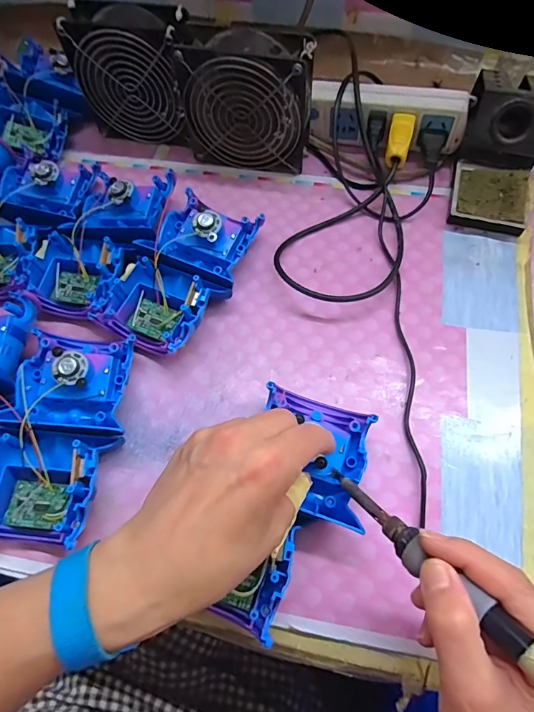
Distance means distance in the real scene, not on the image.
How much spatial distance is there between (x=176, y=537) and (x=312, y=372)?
19.3 cm

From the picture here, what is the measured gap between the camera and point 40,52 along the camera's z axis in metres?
0.508

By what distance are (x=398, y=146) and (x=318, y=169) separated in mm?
87

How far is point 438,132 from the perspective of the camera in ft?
1.444

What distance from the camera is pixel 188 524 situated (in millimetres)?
203

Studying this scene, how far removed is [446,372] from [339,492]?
0.457 feet

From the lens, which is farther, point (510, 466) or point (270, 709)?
point (270, 709)

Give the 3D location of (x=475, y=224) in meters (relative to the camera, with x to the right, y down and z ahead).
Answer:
(0.202, -0.127, 0.422)

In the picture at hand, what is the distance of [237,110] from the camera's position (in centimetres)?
41.3

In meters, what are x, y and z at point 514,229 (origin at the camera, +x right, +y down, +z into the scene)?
(0.236, -0.121, 0.415)

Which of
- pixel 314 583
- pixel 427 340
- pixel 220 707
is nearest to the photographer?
pixel 314 583

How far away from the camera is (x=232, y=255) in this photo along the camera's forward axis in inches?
15.68

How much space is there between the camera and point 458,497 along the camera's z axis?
1.031ft

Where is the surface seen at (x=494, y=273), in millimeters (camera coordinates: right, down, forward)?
(208, -76, 397)

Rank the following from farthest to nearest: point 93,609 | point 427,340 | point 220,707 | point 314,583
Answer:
point 220,707 > point 427,340 > point 314,583 > point 93,609

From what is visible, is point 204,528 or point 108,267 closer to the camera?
point 204,528

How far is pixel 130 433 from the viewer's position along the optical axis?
34.7 cm

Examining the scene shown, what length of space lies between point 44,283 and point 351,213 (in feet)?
0.969

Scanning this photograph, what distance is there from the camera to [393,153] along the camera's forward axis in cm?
42.5

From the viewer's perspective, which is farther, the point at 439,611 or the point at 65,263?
the point at 65,263

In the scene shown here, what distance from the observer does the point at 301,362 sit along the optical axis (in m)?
0.368

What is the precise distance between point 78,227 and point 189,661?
16.69 inches

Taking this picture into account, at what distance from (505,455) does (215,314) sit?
0.854ft
